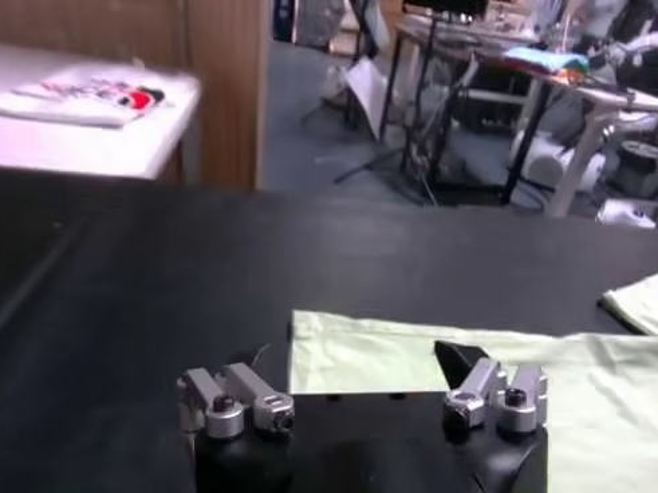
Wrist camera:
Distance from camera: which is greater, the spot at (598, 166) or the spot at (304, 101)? The spot at (304, 101)
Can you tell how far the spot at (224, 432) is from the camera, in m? 0.15 m
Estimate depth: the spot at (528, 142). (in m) 2.38 m
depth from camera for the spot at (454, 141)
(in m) 3.51 m
